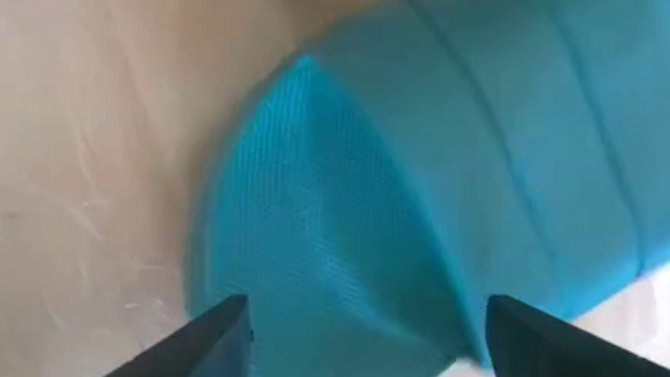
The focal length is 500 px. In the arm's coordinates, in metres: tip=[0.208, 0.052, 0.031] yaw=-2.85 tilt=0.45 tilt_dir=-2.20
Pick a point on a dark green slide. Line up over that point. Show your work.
Dark green slide: pixel (457, 193)
Spot straight below the gripper: (310, 282)
Error right in the picture: about 0.037 m
Error up in the picture: about 0.027 m
Picture right, in the arm's axes = (cos(yaw), sin(yaw)) = (cos(-2.85), sin(-2.85)) = (-0.958, -0.287)
Picture up, in the arm's axes = (-sin(yaw), cos(yaw)) = (0.287, -0.958)
Move = error right * picture right + error up * picture up = 0.037 * (-0.958, -0.287) + 0.027 * (0.287, -0.958) = (-0.028, -0.036) m
New position = tip + move = (0.208, 0.052) + (-0.028, -0.036) = (0.180, 0.016) m
Distance to move = sqrt((-0.028)^2 + (-0.036)^2) = 0.046 m
Already lined up (within 0.02 m)? 0.046 >= 0.02, so no
